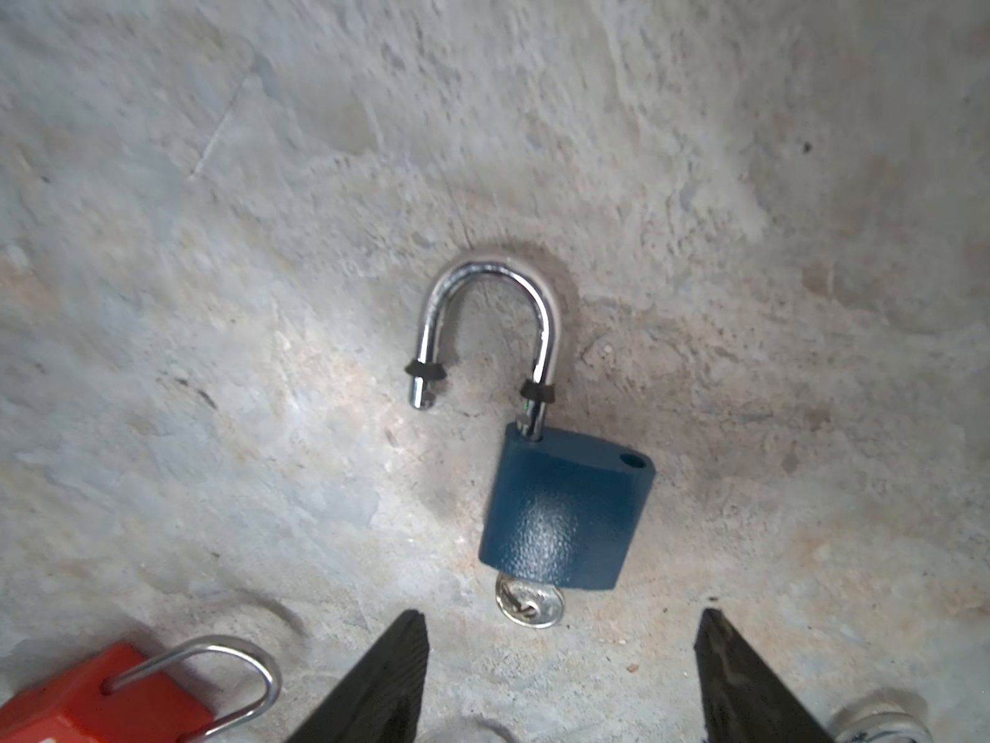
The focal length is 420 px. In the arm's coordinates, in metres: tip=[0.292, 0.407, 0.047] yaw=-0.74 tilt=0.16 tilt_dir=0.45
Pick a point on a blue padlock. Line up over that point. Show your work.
Blue padlock: pixel (561, 514)
Going straight down, the gripper lands at: (538, 554)
Gap right in the picture ≈ 0.005 m
Gap up in the picture ≈ 0.023 m
Picture right, in the arm's axes = (cos(yaw), sin(yaw)) = (cos(-0.74), sin(-0.74)) = (0.738, -0.674)
Picture up, in the arm's axes = (-sin(yaw), cos(yaw)) = (0.674, 0.738)
Move = gap right * picture right + gap up * picture up = 0.005 * (0.738, -0.674) + 0.023 * (0.674, 0.738) = (0.019, 0.014) m
Target = tip + move = (0.292, 0.407) + (0.019, 0.014) = (0.311, 0.421) m
Length of the move = sqrt(0.019^2 + 0.014^2) = 0.024 m
Lined up before moving (within 0.02 m)? 0.024 >= 0.02, so no
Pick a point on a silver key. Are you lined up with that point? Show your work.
Silver key: pixel (529, 605)
Going straight down, the gripper lands at: (538, 554)
Gap right in the picture ≈ -0.003 m
Gap up in the picture ≈ -0.016 m
Picture right, in the arm's axes = (cos(yaw), sin(yaw)) = (cos(-0.74), sin(-0.74)) = (0.738, -0.674)
Picture up, in the arm's axes = (-sin(yaw), cos(yaw)) = (0.674, 0.738)
Move = gap right * picture right + gap up * picture up = -0.003 * (0.738, -0.674) + (-0.016) * (0.674, 0.738) = (-0.013, -0.010) m
Target = tip + move = (0.292, 0.407) + (-0.013, -0.010) = (0.279, 0.397) m
Length of the move = sqrt((-0.013)^2 + (-0.010)^2) = 0.016 m
Lined up (within 0.02 m)? 0.016 < 0.02, so yes
